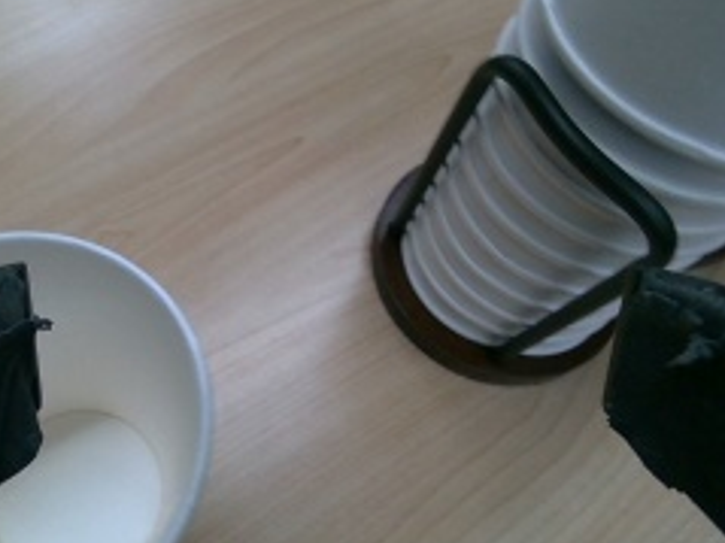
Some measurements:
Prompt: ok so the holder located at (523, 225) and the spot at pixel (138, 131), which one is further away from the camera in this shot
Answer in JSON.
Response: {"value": "spot at pixel (138, 131)"}

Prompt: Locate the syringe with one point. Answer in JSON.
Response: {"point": null}

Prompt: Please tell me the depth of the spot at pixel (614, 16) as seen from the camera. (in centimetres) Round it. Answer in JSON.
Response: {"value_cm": 16}

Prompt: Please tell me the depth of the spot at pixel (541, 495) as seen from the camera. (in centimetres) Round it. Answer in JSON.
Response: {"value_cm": 26}

